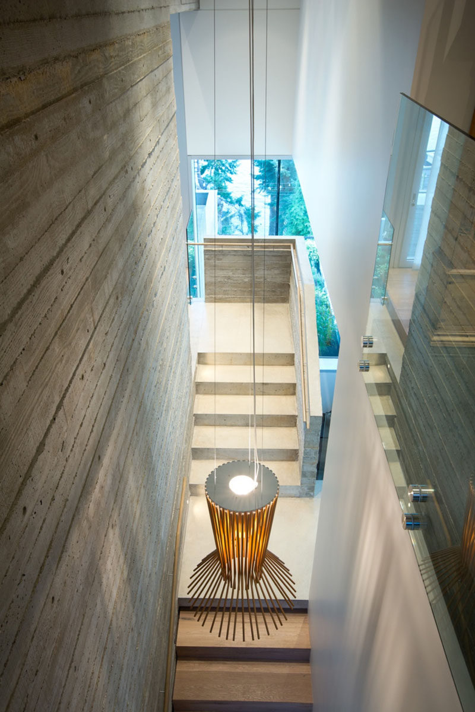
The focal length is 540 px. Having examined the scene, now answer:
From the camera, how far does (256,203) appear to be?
29.0 feet

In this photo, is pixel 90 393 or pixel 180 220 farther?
pixel 180 220

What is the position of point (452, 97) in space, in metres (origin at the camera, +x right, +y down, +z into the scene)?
(0.60, -0.72, 1.51)

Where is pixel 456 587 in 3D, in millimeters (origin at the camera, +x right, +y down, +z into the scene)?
(507, 537, 1256)

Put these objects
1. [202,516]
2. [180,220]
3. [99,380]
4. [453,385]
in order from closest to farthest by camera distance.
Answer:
[453,385]
[99,380]
[180,220]
[202,516]

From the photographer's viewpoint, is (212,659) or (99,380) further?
(212,659)

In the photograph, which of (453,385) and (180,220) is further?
(180,220)

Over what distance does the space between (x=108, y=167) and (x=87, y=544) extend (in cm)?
135

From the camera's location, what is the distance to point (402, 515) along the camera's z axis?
1.86 meters

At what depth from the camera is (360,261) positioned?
8.68 ft

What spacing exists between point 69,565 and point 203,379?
184 inches

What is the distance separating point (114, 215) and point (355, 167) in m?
1.33

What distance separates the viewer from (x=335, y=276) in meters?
3.33

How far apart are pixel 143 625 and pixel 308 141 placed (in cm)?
427

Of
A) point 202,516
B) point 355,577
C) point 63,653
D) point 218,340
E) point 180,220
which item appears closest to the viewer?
point 63,653

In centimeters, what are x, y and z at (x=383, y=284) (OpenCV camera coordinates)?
(54, -26, 201)

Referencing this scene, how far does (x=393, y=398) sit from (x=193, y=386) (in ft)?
13.9

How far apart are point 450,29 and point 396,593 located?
73.8 inches

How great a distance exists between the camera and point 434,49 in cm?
164

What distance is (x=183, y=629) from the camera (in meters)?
4.73

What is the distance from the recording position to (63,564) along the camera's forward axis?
1.53 m

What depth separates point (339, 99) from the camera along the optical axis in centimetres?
341

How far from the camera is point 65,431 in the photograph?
60.4 inches
